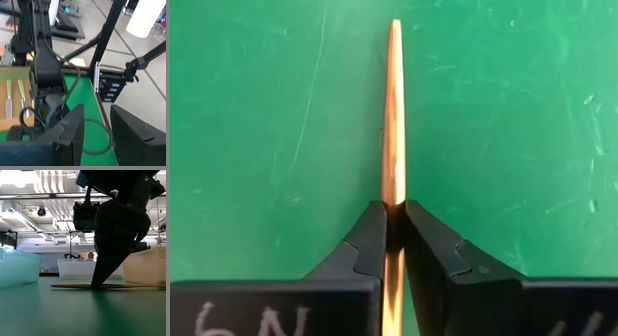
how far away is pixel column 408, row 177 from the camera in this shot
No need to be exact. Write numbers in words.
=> Ten centimetres
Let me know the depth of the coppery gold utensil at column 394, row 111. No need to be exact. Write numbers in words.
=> Ten centimetres
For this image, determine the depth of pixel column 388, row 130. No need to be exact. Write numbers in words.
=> Ten centimetres
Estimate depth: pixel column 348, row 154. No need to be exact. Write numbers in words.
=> Ten centimetres
